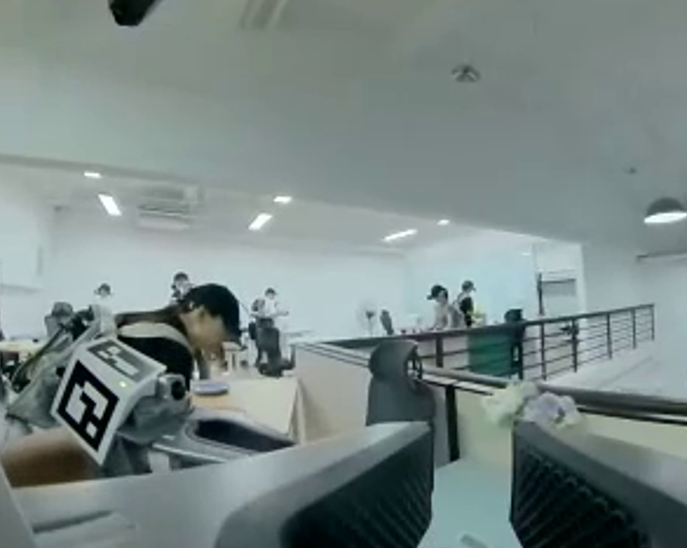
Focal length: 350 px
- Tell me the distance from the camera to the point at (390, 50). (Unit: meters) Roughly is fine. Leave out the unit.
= 2.8
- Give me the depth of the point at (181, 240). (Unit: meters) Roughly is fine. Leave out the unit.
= 6.4
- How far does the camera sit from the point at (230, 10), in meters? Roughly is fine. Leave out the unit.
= 2.3
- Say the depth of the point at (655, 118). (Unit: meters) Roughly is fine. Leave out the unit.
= 2.7
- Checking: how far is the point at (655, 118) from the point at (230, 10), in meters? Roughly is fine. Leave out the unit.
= 4.3
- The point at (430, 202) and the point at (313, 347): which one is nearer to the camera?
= point at (313, 347)
